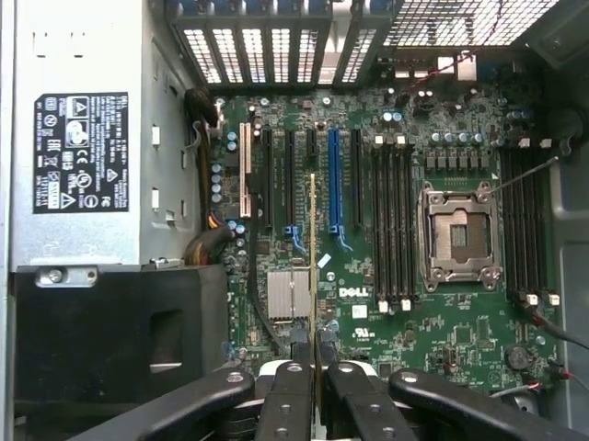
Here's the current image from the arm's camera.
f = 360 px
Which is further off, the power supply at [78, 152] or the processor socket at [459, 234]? That's the processor socket.
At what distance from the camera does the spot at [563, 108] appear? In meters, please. About 0.328 m.
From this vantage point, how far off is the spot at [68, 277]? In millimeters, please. 186 mm, roughly.
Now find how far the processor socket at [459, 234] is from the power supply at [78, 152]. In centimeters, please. Somewhere around 31.0 cm.
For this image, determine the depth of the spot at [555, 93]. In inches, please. Roughly 13.2 in from the viewpoint.
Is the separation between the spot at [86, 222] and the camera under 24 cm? yes
